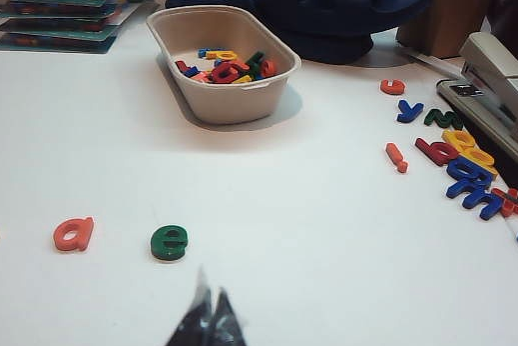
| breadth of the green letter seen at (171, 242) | 2 cm |
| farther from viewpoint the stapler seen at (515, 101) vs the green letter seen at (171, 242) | the stapler |
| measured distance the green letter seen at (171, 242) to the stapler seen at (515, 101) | 29 cm |
